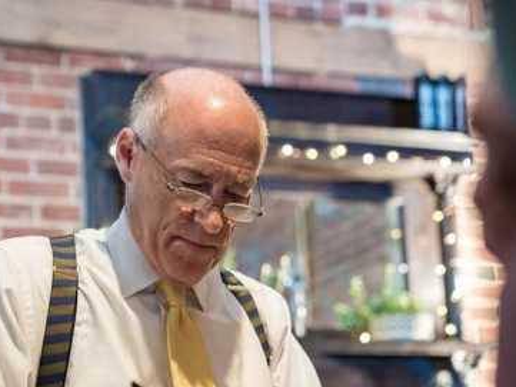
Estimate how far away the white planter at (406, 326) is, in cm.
399.0
